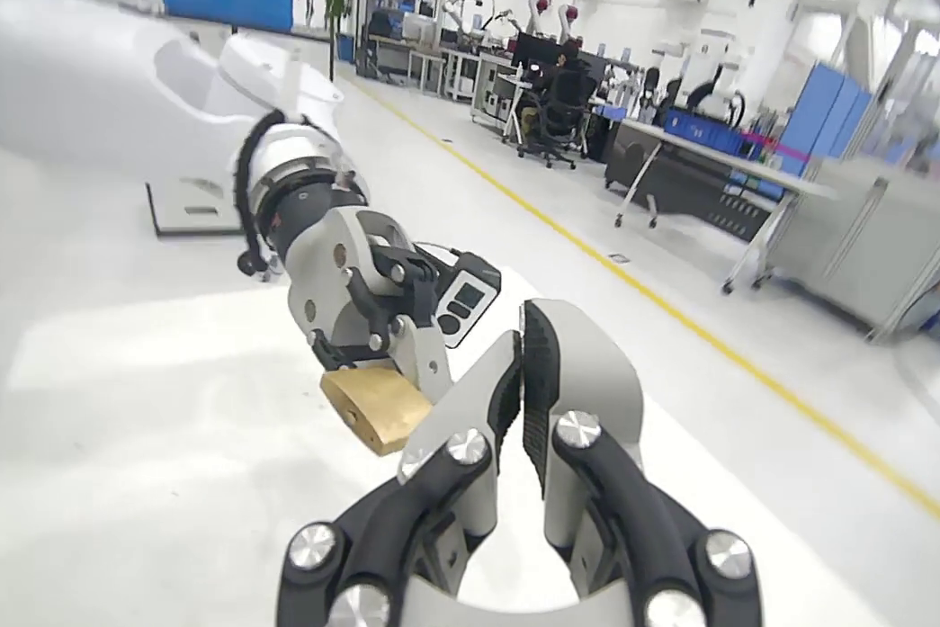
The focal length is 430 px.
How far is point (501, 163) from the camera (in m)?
4.470
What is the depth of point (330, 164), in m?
0.247
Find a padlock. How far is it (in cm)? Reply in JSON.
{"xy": [374, 414], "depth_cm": 17.9}
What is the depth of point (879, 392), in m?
2.149
